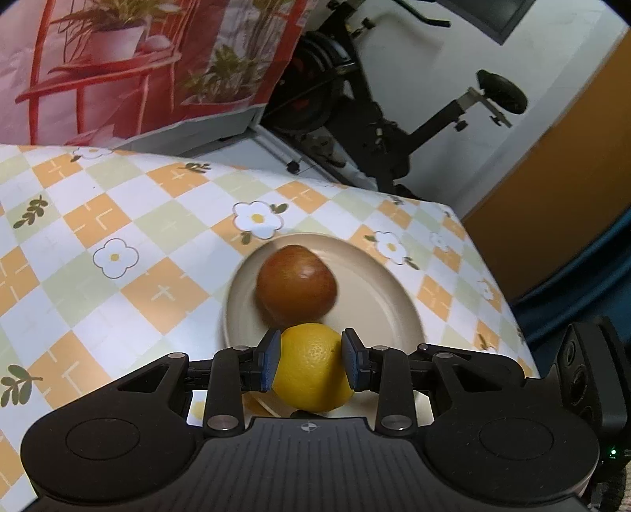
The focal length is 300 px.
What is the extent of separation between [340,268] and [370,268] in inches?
1.30

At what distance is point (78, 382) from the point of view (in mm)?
151

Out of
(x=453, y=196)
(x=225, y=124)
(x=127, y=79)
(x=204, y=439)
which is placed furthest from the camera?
(x=453, y=196)

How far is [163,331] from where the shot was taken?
0.673ft

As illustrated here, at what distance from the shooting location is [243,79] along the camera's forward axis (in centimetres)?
87.7

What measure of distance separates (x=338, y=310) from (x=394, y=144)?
3.149ft

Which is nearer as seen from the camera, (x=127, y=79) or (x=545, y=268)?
(x=127, y=79)

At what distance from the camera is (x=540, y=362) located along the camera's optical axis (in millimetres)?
566

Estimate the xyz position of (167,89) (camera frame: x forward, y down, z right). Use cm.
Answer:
(65.7, -50.6, -40.4)

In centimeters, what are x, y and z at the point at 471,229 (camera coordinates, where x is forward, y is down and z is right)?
(76.7, -10.8, 47.2)

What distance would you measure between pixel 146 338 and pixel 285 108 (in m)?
1.24

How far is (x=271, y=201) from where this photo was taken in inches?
13.43

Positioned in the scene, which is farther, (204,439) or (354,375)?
(354,375)

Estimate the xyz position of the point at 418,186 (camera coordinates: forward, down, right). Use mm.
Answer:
(1345, -396, 534)

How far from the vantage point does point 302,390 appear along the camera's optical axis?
152 mm

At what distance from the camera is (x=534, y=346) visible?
0.65 m

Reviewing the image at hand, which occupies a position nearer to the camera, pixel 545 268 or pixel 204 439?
pixel 204 439

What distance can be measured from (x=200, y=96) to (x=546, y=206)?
108.0 cm

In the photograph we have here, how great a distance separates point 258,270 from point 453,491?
21.2 cm

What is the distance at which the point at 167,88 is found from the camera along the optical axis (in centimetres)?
65.2

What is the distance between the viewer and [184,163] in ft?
1.06

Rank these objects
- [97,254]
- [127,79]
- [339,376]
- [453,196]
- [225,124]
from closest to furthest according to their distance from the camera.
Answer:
[339,376]
[97,254]
[127,79]
[225,124]
[453,196]

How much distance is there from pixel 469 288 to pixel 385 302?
7.84 inches
